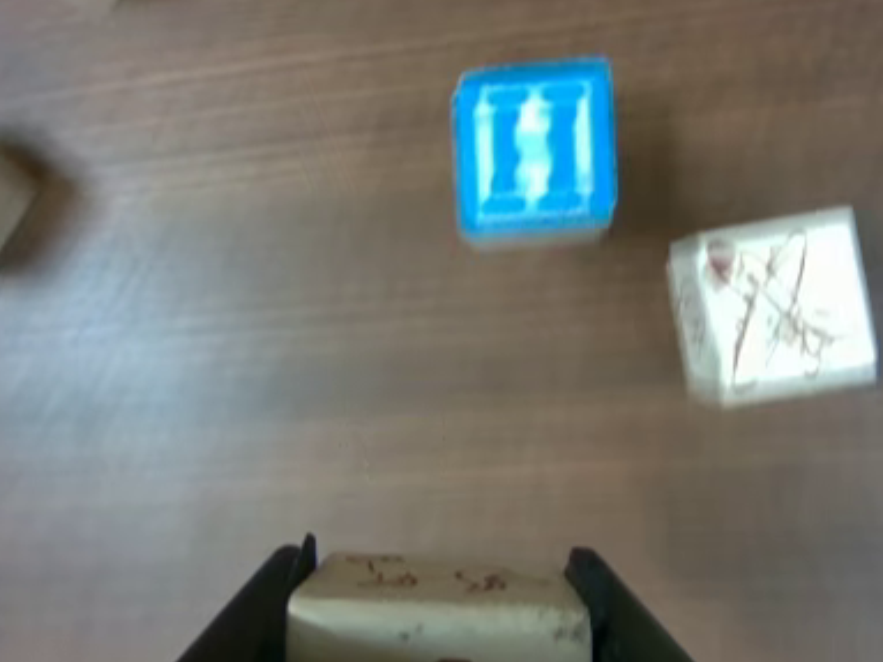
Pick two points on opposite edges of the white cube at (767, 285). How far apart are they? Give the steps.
True size ≈ 3.3 cm
Edges: (757, 223), (786, 396)
Size in the image = √((786 − 757)² + (396 − 223)²) = 175 px
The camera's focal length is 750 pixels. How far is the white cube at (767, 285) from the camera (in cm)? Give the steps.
Depth = focal length × true size / size in the image = 750 × 3.3 / 175 = 14.1 cm
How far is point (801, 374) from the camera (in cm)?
14.1
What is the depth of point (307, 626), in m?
0.079
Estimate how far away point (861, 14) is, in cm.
17.0
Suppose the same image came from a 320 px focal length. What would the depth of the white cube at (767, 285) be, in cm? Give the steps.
Depth = focal length × true size / size in the image = 320 × 3.3 / 175 = 6.0 cm
